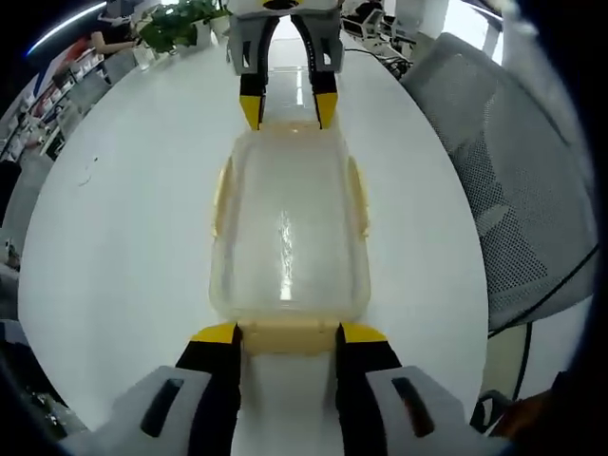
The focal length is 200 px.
Check whether the spot at pixel 300,148 lies at a greater depth than the pale yellow latch at 288,334. (Y/N)
Y
how far the pale yellow latch at 288,334 from the spot at pixel 283,322
Answer in cm. Number only.
0.8
Distance of the spot at pixel 283,322 from the lens? Answer in cm. Number only.
11.2
Depth of the spot at pixel 129,219 from the viewer? Answer in cm. Number only.
17.2
Guess how far the spot at pixel 269,342 is from the lens. Answer in cm. Number only.
11.0
Depth of the spot at pixel 320,63 from the viewer? Answer in cm. Number only.
12.7
What is the distance between the camera and the spot at pixel 243,178? Answer in cm. Number only.
17.1
Taking depth into account, what's the distance between the spot at pixel 320,63 and the spot at pixel 129,219? Answer in cm. Number only.
25.5
